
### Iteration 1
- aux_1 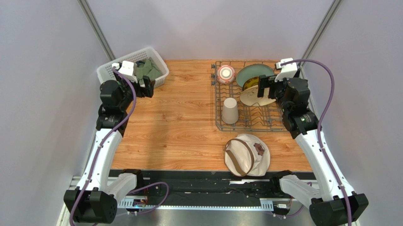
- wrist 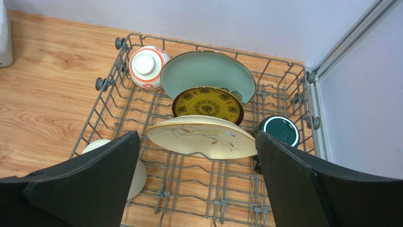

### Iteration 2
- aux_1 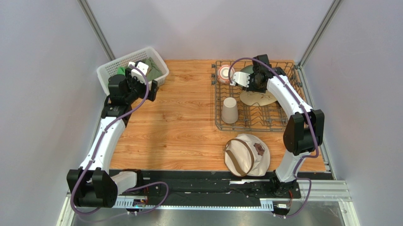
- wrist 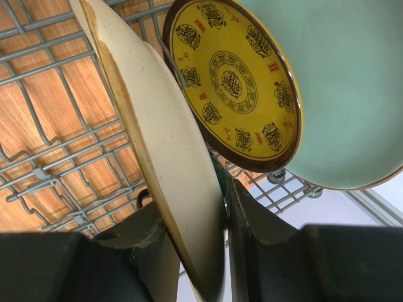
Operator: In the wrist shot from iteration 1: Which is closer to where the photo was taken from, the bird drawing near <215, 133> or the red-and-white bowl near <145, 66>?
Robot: the bird drawing

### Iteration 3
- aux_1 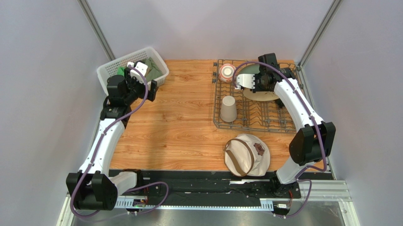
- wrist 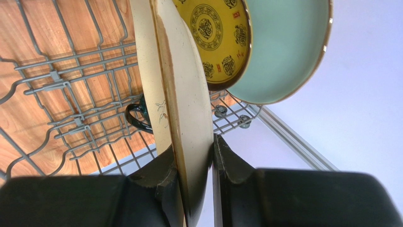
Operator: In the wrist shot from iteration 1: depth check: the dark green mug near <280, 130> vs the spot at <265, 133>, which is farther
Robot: the dark green mug near <280, 130>
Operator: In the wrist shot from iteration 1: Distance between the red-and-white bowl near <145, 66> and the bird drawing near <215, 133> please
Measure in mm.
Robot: 236 mm
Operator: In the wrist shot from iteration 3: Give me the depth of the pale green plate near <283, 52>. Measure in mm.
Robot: 213 mm
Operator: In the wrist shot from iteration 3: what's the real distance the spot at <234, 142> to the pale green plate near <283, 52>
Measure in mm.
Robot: 364 mm
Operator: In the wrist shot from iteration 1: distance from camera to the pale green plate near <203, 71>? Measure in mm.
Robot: 396 mm
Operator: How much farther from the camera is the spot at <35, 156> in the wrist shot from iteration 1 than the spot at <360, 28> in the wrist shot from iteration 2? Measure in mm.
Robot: 276 mm
